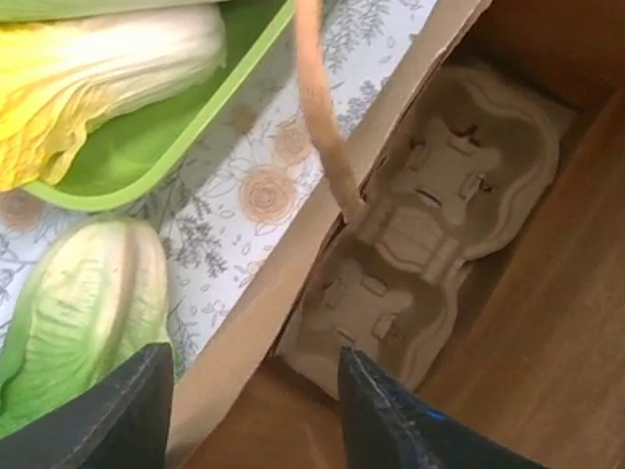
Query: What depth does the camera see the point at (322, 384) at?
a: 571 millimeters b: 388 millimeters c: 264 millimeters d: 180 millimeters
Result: b
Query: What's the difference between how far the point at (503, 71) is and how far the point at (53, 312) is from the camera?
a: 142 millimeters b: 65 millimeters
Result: b
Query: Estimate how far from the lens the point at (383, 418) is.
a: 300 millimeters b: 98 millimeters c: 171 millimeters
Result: b
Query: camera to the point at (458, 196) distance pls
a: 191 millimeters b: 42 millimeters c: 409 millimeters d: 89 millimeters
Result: c
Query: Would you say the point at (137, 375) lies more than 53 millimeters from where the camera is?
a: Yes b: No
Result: a
